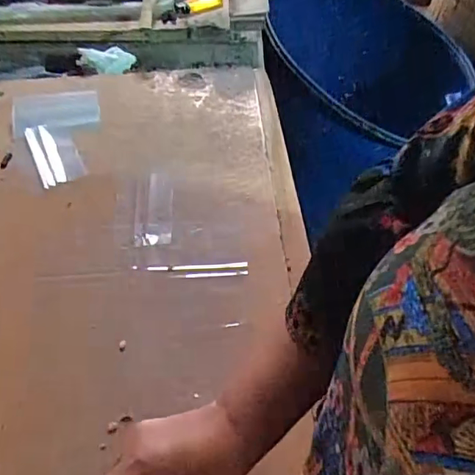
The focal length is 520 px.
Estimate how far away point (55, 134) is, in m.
0.662
